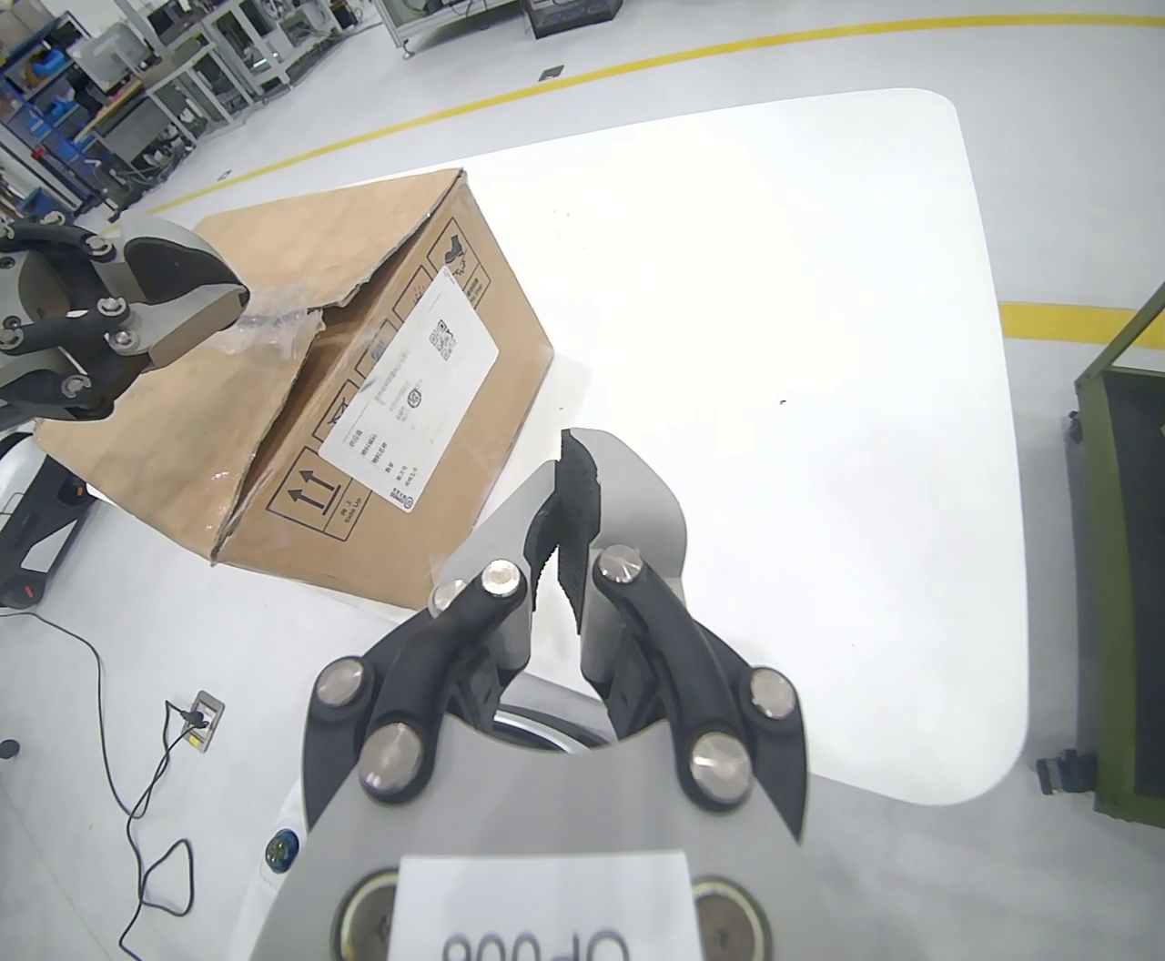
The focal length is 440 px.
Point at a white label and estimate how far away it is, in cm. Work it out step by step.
Pixel: (410, 384)
Edge pixels: (363, 483), (473, 309)
Size in the image = sqrt((473 - 363)^2 + (483 - 309)^2) = 206 px
Actual size: about 12.5 cm
Distance from the camera = focal length * actual size / size in the image = 440 * 12.5 / 206 = 26.7 cm
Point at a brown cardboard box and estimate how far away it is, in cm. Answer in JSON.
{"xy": [300, 245], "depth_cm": 27.1}
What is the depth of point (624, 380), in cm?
34.4
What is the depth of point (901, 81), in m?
1.301
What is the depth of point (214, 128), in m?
4.019
